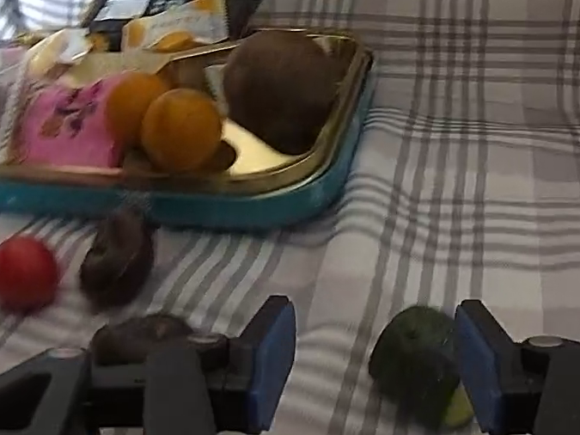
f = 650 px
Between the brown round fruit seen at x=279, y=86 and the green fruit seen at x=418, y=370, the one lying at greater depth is the brown round fruit.
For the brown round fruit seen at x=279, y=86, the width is 6 cm.
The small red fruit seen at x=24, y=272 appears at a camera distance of 24 cm.
